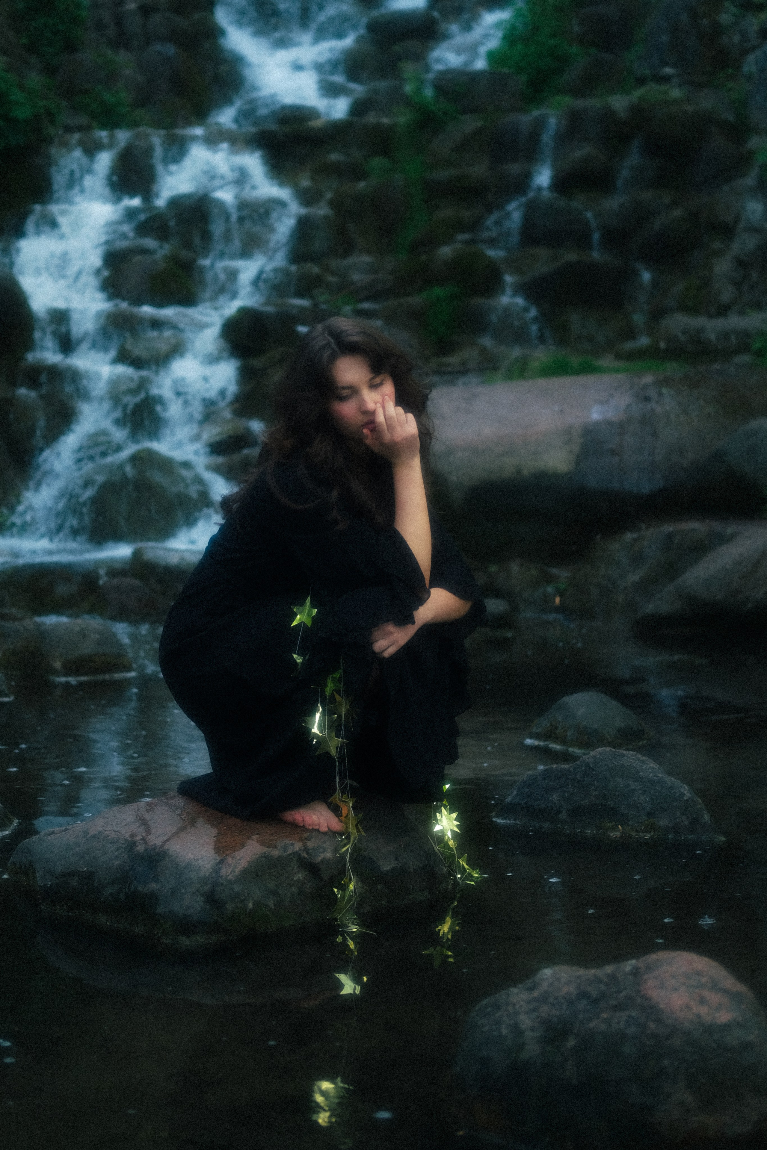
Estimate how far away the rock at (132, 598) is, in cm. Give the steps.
Endpoints: (102, 598), (159, 598)
Actual span ≈ 19.1 cm
Span in pixels = 159 - 102 = 57 px
Focal length ≈ 1690 px
Depth = focal length · actual span / span in pixels = 1690 · 19.1 / 57 = 566.3 cm
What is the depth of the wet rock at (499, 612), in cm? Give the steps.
Endpoints: (497, 597), (497, 628)
Actual span ≈ 10.8 cm
Span in pixels = 628 - 597 = 31 px
Depth = focal length · actual span / span in pixels = 1690 · 10.8 / 31 = 588.8 cm
